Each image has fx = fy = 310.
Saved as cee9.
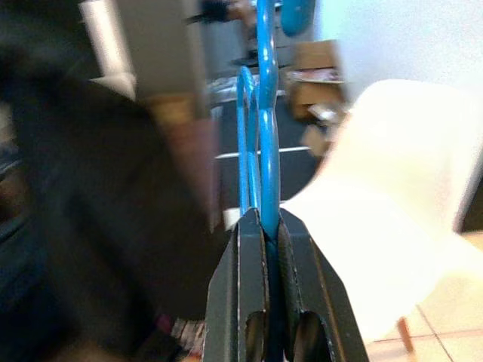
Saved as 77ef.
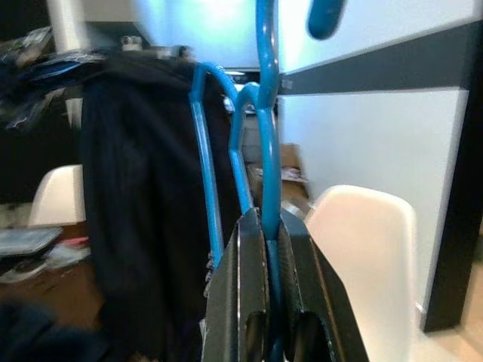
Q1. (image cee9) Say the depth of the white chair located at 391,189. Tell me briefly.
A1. Depth: 75.9 centimetres.

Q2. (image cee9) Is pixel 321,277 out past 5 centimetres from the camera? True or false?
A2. true

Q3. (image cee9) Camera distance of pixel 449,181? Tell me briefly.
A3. Depth: 62.4 centimetres.

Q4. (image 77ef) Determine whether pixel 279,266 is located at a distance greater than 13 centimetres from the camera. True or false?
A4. false

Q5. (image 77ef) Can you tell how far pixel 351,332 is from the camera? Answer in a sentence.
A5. Its depth is about 6.2 centimetres.

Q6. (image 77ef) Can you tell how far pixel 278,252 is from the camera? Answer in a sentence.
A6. I'd estimate 8.4 centimetres.

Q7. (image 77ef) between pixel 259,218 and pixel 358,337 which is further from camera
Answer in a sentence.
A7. Pixel 259,218 is the farther one.

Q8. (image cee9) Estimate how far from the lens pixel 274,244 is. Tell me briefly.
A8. Somewhere near 8.9 centimetres.

